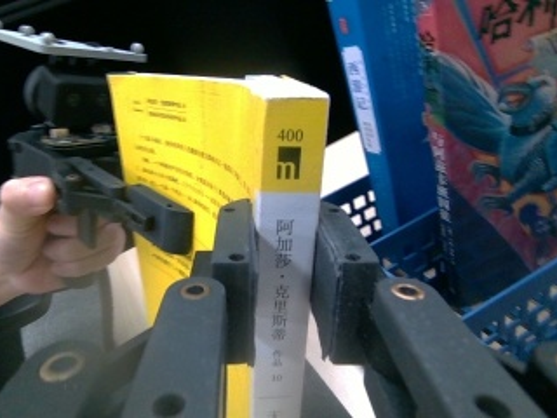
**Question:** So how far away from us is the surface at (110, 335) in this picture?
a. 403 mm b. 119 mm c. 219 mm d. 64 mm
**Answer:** a.

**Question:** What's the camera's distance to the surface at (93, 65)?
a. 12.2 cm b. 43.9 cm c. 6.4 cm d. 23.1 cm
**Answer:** d.

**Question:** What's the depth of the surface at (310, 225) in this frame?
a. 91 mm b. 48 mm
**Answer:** a.

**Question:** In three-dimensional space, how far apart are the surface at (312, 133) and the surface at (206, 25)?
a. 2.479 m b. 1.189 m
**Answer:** b.

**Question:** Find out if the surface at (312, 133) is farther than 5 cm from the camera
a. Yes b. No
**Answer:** a.

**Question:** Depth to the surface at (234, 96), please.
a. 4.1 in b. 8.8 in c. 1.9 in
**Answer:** a.

